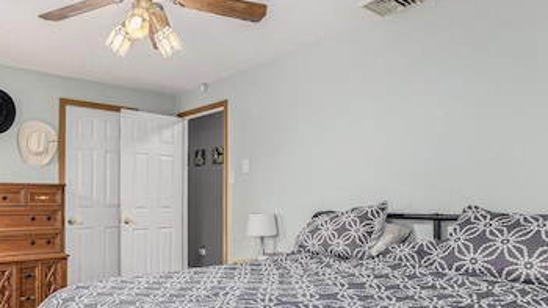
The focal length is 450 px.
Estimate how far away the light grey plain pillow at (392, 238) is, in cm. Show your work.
Endpoints: (368, 251), (413, 227)
True span ≈ 31.7 cm
Span in the image = √((413 − 368)² + (251 − 227)²) = 51 px
Distance from the camera = focal length × true span / span in the image = 450 × 31.7 / 51 = 279.7 cm
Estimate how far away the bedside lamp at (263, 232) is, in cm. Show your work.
Endpoints: (262, 212), (262, 256)
True span ≈ 37.2 cm
Span in the image = 256 − 212 = 44 px
Distance from the camera = focal length × true span / span in the image = 450 × 37.2 / 44 = 380.5 cm
